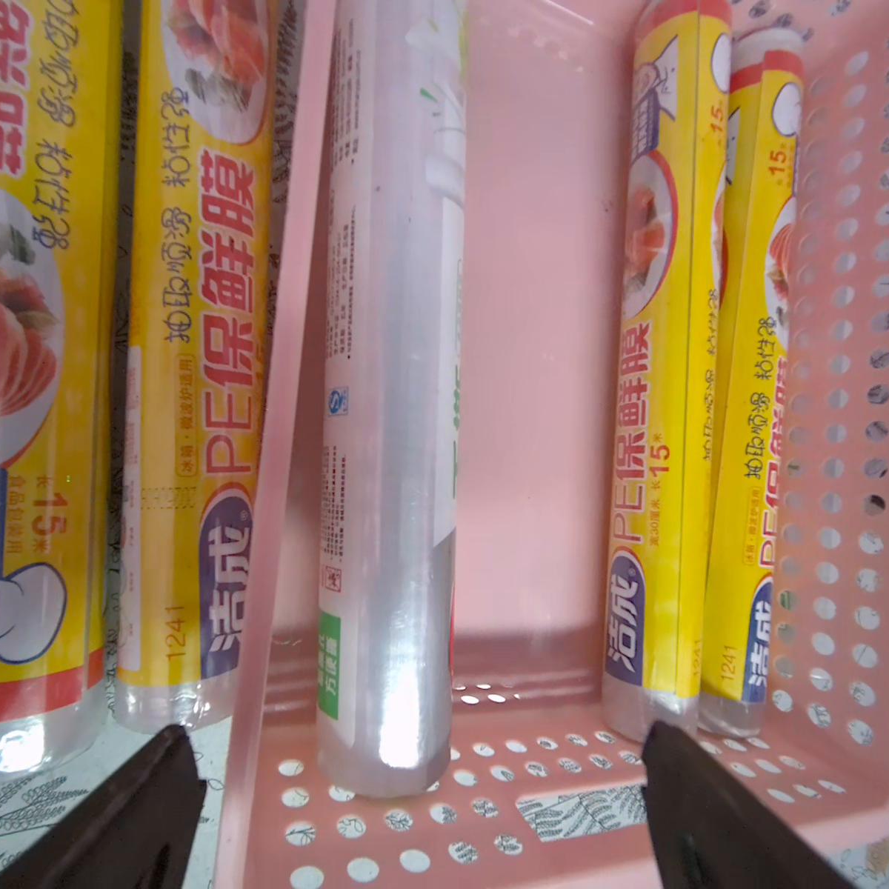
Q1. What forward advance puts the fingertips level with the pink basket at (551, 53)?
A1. Roughly 221 mm ahead of the tips.

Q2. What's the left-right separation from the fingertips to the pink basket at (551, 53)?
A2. Roughly 57 mm right for the pink basket at (551, 53).

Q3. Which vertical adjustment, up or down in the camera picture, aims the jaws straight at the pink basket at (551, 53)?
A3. It's up.

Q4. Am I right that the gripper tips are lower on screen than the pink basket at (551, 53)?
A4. Yes.

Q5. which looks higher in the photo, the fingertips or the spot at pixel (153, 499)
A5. The spot at pixel (153, 499) is higher in the photo.

